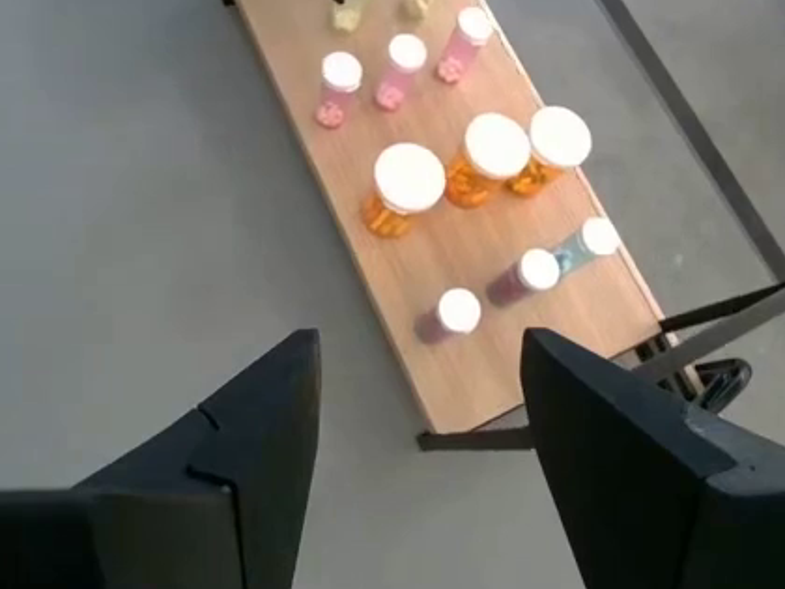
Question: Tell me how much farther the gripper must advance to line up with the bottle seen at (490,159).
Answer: Close to 0.291 m.

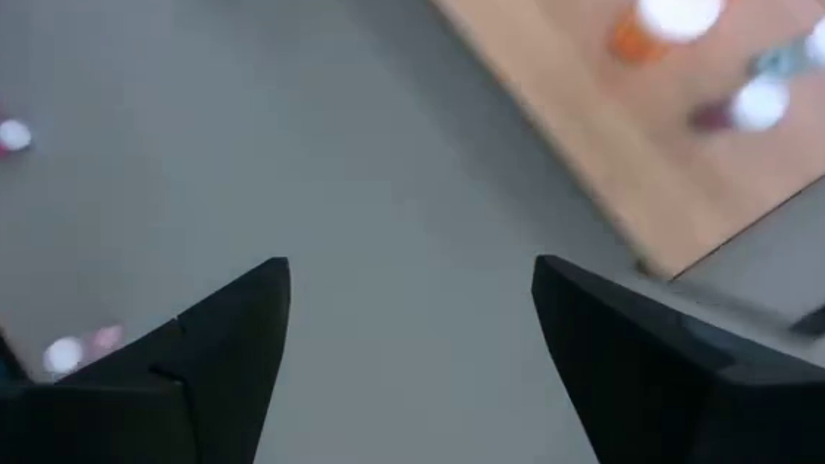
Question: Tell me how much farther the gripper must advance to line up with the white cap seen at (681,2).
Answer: Close to 0.194 m.

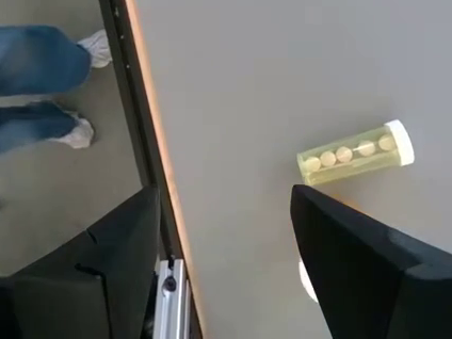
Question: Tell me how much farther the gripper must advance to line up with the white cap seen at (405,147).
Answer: Close to 0.086 m.

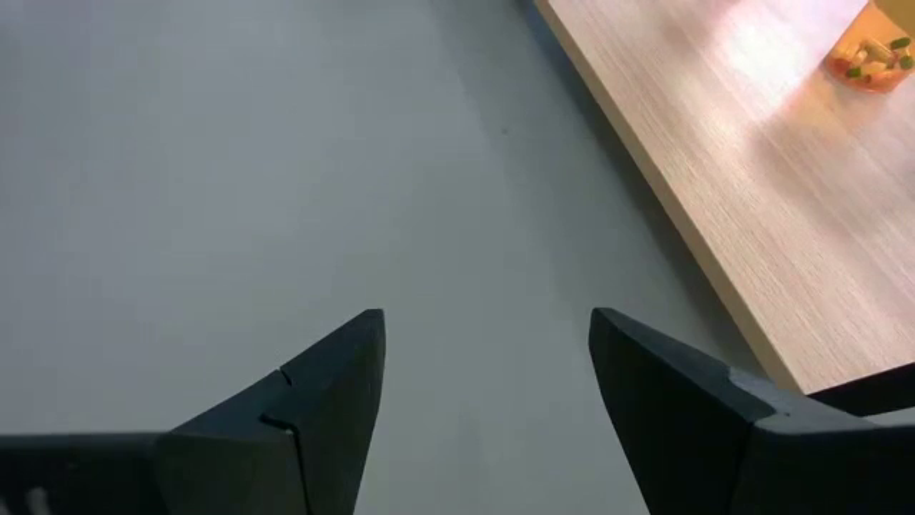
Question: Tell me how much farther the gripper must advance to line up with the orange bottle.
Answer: Close to 0.169 m.

